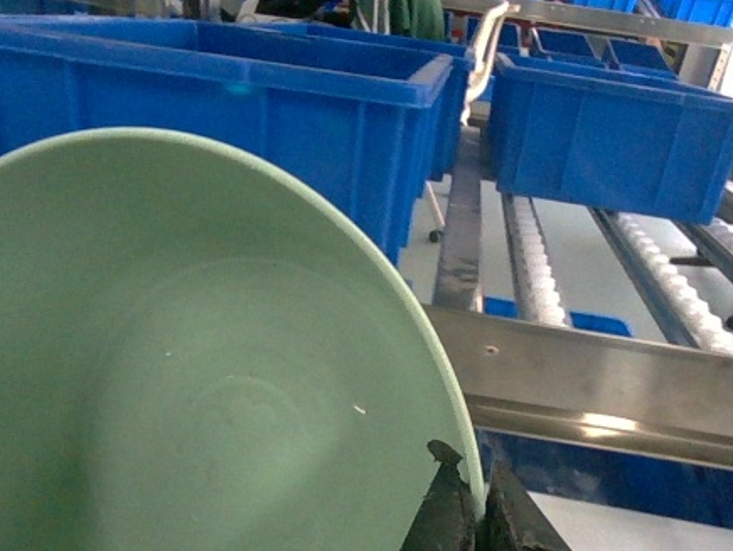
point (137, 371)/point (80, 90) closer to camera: point (137, 371)
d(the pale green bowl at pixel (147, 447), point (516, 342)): 38 centimeters
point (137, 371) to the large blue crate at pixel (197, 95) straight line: 36 centimeters
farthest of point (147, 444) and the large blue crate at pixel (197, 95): the large blue crate at pixel (197, 95)
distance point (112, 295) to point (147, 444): 3 centimeters
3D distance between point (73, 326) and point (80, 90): 40 centimeters
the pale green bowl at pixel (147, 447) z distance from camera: 15 centimeters
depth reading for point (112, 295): 15 centimeters
